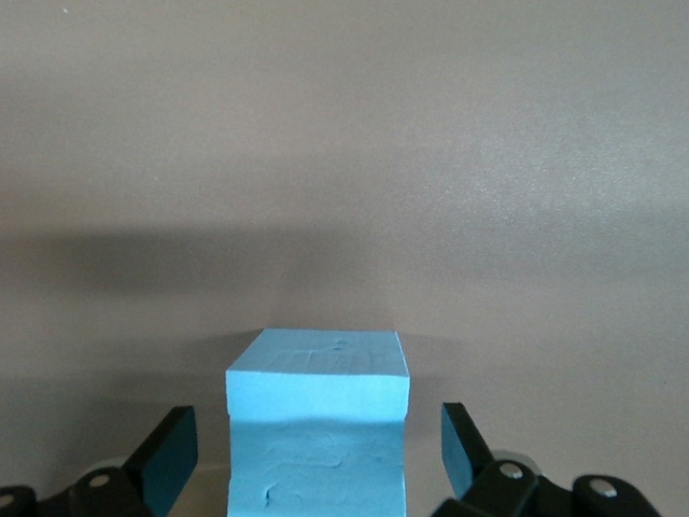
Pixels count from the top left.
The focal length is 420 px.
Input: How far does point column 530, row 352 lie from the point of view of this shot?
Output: 18.9cm.
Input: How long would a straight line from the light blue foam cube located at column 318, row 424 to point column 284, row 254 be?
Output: 8.0cm.
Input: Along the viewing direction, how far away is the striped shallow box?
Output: Not in the image.
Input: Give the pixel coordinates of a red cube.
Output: Can't see any red cube.
